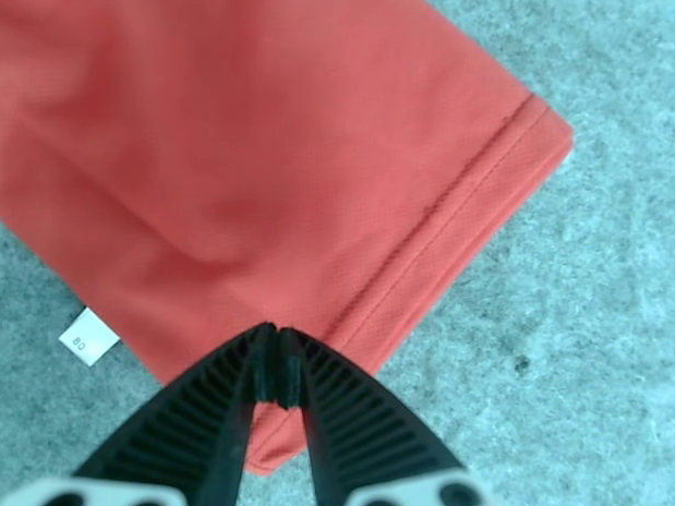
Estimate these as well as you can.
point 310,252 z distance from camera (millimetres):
167
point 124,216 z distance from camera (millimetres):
162
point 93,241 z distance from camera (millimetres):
161
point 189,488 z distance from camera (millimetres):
79
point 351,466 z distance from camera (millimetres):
83
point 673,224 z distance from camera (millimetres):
180
